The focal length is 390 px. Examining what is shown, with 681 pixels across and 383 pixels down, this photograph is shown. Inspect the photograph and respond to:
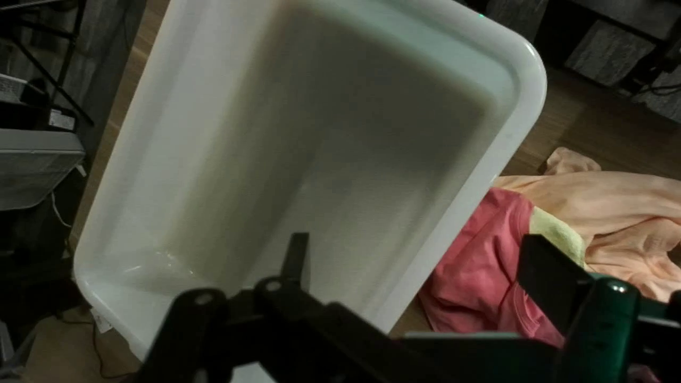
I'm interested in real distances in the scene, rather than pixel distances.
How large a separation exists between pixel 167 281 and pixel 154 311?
0.043m

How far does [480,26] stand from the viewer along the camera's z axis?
0.230 meters

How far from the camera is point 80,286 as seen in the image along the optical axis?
369 mm

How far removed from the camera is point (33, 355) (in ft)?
3.287

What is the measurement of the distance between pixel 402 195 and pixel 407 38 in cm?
13.2

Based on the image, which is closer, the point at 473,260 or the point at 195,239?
the point at 195,239

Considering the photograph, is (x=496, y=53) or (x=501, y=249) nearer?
(x=496, y=53)

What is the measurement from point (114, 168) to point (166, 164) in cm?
4.6

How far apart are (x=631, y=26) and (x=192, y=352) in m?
0.530

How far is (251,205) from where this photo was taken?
0.405m

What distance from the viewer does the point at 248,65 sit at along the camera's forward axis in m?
0.378

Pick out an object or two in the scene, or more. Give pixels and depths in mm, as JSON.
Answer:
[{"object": "pink cloth", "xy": [479, 255], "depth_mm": 527}, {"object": "box", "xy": [468, 197], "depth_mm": 237}]

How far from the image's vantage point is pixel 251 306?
112mm

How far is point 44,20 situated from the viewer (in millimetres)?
1871

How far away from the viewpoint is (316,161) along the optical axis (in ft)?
1.230

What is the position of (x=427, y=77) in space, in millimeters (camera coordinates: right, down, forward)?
(72, -98, 329)

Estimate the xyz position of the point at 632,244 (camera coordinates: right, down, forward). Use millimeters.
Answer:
(362, 63, 486)

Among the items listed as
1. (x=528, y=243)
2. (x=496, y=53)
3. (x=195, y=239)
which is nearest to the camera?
(x=528, y=243)
